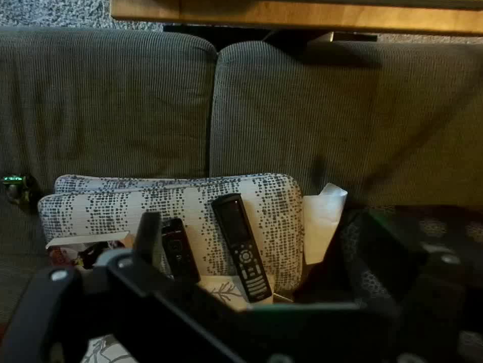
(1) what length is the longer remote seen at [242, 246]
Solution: 222 millimeters
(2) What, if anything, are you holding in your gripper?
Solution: Nothing that can be seen.
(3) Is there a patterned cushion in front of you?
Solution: Yes, there is a light cushion with a dark speckled pattern.
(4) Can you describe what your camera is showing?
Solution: I see a dim view of a dark ribbed couch with a speckled cushion, two dark remotes, a white paper-like item and other small things on it, with a wooden edge and some carpet at the top.
